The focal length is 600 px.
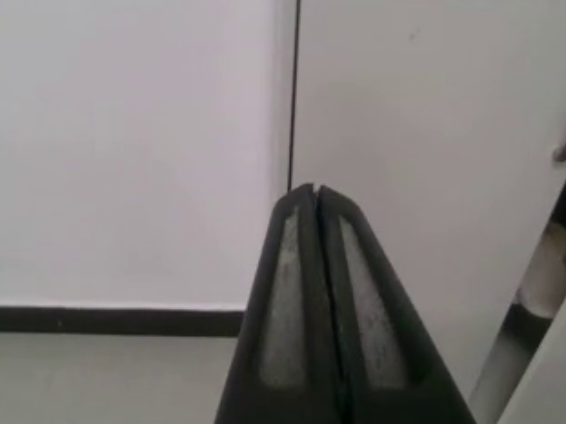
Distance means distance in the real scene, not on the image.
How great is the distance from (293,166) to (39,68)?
0.43 meters

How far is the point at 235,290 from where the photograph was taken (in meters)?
1.04

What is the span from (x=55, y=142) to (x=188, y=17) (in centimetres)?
27.3

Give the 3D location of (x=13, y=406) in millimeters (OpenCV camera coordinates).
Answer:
(-460, 332, 991)

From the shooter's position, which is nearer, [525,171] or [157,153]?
[525,171]

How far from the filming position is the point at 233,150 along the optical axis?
33.43 inches

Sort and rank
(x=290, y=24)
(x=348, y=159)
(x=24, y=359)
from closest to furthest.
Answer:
(x=290, y=24)
(x=348, y=159)
(x=24, y=359)

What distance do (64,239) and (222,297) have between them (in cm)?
28.6

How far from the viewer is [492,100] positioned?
0.49 metres

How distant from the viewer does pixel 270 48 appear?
745 millimetres

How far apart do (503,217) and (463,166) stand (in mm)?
80

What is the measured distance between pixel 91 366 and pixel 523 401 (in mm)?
717

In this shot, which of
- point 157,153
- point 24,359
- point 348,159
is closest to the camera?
point 348,159

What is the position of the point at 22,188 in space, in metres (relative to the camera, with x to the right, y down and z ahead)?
(-0.393, -0.035, 0.888)

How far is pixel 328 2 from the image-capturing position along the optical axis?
423mm

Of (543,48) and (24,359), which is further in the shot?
(24,359)

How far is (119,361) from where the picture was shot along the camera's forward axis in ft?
3.47

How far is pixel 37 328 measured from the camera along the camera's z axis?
3.546 feet

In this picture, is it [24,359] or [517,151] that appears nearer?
[517,151]

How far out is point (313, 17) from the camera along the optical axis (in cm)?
43.0

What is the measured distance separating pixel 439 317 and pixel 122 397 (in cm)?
60.4

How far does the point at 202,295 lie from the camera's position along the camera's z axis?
1050 mm

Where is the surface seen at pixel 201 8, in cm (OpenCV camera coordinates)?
(-9.9, -24.3, 71.9)
